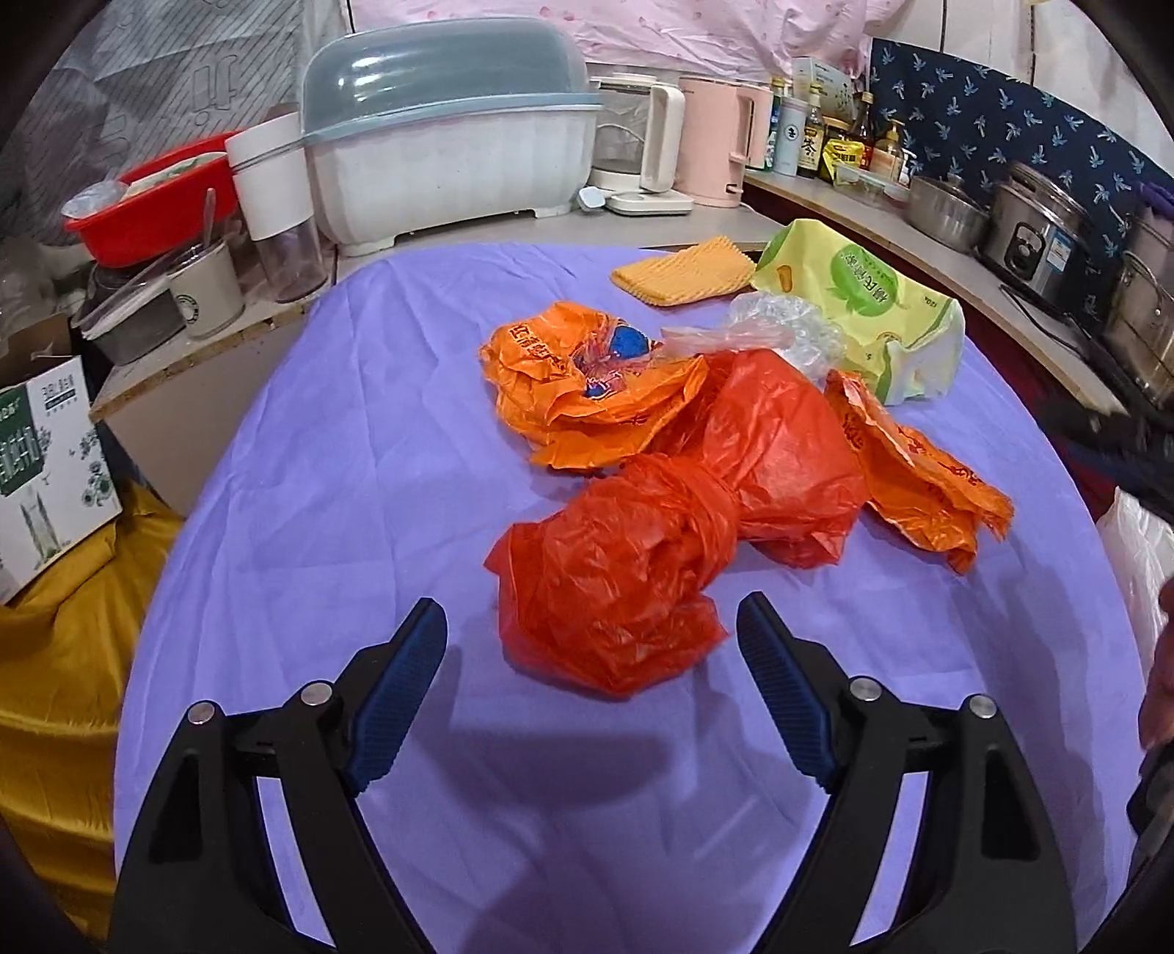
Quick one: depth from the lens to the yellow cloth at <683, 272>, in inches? 12.9 inches
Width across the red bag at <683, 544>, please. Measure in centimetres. 7.8 centimetres
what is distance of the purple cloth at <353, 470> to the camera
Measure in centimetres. 19.7 centimetres
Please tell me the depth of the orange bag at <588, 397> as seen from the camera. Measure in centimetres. 17.6 centimetres
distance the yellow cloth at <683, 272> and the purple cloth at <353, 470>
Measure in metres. 0.280 metres
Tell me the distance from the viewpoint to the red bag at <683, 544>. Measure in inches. 4.8 inches
